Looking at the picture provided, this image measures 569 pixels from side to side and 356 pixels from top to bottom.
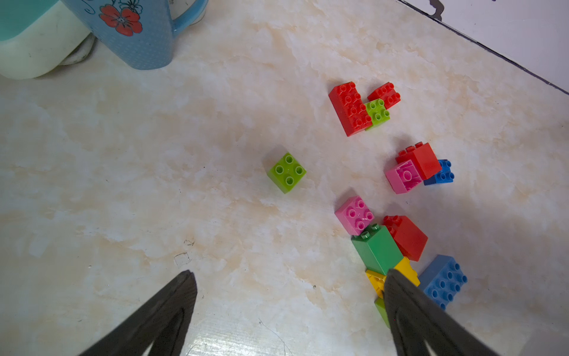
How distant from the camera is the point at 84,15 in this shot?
0.498 feet

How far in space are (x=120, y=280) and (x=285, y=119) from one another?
0.755 feet

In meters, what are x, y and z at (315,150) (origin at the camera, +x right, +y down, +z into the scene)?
(0.038, -0.025, 0.260)

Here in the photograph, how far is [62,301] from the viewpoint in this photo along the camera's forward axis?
16.9cm

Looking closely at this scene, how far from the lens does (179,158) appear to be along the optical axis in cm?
21.7

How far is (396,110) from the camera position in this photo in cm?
31.0

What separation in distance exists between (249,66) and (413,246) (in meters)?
0.288

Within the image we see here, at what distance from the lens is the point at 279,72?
27.1 cm

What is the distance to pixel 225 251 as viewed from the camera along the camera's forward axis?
0.208 meters

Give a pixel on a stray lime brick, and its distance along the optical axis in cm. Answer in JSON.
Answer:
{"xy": [286, 172], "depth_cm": 22.3}

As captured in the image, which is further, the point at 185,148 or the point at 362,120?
the point at 362,120

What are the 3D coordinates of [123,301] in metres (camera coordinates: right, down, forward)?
(-0.147, 0.111, 0.179)

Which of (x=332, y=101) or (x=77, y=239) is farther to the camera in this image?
(x=332, y=101)

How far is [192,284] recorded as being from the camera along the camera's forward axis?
0.096 meters

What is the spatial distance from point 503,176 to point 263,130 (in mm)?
413

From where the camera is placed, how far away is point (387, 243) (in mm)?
223

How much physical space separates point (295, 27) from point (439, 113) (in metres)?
0.267
